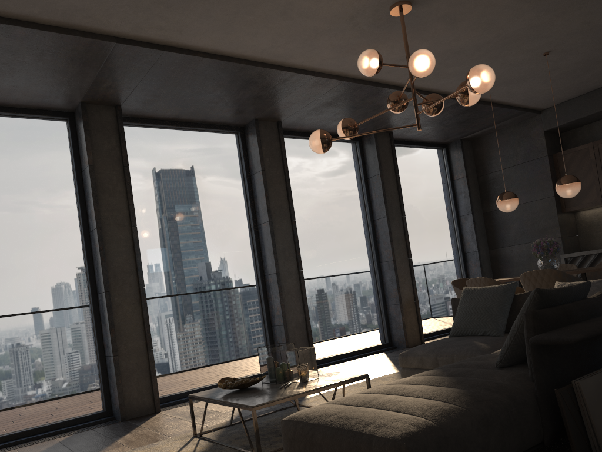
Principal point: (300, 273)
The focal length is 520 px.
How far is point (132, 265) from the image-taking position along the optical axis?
16.5 feet

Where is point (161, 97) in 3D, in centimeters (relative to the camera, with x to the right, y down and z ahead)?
(-136, -171, 506)

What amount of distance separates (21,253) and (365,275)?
4.20 metres

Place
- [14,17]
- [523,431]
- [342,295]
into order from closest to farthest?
[523,431] < [14,17] < [342,295]

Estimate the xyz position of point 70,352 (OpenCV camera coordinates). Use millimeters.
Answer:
(-2157, 739, 4854)

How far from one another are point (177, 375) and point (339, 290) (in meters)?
2.43

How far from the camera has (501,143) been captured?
8.06 meters

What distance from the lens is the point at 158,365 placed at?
5321 millimetres

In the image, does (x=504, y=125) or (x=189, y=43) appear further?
(x=504, y=125)

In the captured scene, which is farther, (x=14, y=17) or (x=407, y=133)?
(x=407, y=133)

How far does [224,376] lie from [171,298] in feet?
3.41

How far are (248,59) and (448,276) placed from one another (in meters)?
4.91

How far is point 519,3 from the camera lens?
4326mm

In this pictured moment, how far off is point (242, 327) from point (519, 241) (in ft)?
15.2

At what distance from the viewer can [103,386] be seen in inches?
195

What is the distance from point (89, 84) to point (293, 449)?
3.74m

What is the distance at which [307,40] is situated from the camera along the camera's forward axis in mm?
4429

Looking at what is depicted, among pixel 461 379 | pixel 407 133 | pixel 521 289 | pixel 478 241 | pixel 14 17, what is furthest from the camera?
pixel 478 241

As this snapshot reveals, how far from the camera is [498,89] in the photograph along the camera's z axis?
636cm

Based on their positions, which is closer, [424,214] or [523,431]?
[523,431]

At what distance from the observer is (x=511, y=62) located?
18.2 feet

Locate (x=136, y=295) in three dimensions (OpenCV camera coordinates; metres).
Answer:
(-1.58, 0.21, 5.00)

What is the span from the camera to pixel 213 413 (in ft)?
14.9
